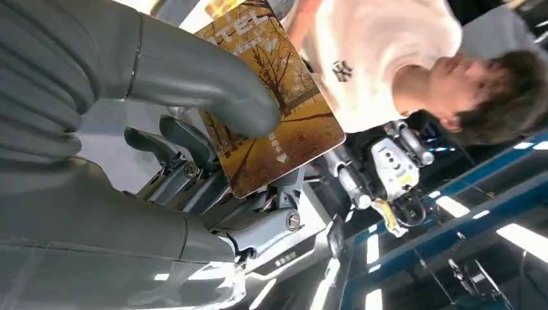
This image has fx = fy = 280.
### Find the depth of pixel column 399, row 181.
6.1 feet

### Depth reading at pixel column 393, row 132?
6.3 feet

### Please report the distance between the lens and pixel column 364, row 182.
6.3 feet

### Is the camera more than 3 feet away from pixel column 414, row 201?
yes

